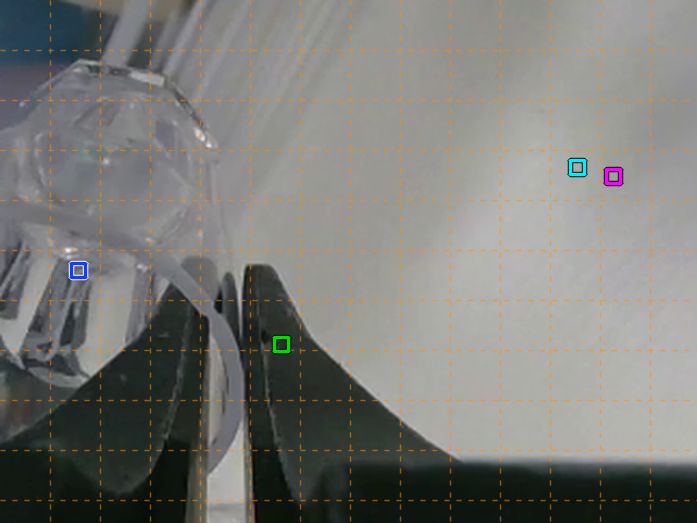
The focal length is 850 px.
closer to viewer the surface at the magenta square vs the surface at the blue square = the surface at the blue square
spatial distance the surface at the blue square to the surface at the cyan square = 22 cm
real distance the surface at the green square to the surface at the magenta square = 23 cm
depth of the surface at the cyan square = 32 cm
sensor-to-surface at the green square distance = 11 cm
